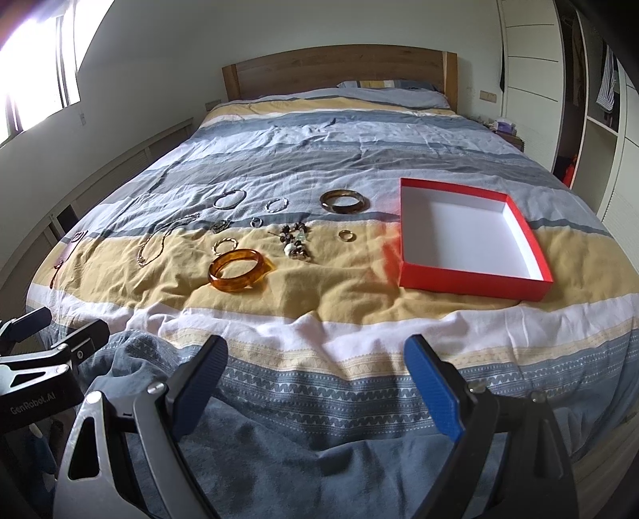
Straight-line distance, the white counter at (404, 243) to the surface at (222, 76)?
White counter not found
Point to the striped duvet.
(320, 132)
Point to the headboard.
(340, 68)
